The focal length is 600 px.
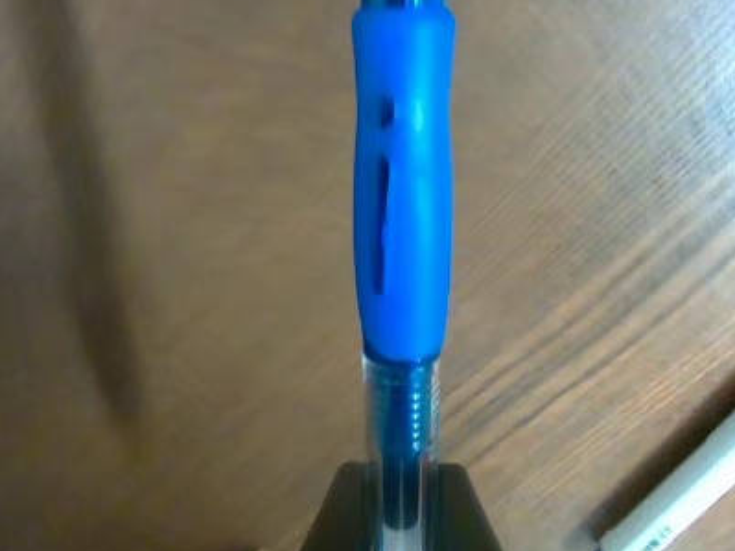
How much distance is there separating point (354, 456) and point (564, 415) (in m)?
0.073

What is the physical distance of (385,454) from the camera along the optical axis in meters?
0.081

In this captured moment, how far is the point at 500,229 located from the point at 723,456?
4.20 inches

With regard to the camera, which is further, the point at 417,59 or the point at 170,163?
the point at 170,163

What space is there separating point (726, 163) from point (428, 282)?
0.418 feet

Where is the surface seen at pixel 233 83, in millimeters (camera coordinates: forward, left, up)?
(154, 34, 49)

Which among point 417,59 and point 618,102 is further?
point 618,102

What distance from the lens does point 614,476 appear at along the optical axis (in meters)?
0.209

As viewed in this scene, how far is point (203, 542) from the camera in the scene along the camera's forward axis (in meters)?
0.234

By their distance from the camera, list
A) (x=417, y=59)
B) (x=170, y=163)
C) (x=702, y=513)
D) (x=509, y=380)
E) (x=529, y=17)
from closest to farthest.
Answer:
(x=417, y=59) → (x=529, y=17) → (x=170, y=163) → (x=509, y=380) → (x=702, y=513)

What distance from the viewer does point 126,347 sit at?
0.636 ft

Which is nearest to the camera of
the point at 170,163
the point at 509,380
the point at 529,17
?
the point at 529,17

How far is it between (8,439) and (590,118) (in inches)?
8.50

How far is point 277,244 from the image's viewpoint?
0.174m

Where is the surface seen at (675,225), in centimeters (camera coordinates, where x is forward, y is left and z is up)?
(16.5, -8.8, 1.4)

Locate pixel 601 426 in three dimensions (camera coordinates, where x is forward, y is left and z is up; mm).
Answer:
(199, -80, -51)

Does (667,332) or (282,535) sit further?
(282,535)

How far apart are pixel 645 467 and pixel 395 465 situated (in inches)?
6.40

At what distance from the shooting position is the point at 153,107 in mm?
158

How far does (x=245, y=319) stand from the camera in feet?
0.612

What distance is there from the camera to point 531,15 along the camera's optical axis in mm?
142

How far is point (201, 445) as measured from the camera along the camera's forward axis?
0.211m
